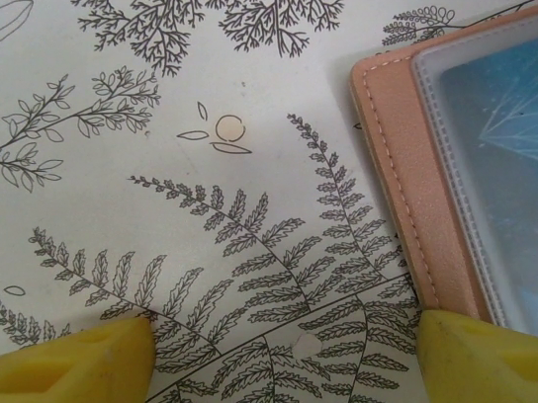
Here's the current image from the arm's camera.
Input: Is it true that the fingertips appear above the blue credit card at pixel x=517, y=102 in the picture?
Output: no
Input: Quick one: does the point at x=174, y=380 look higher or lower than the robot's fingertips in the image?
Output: lower
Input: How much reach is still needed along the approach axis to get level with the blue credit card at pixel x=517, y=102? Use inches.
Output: 0.8 in
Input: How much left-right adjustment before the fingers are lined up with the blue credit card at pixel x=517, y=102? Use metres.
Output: 0.054 m right
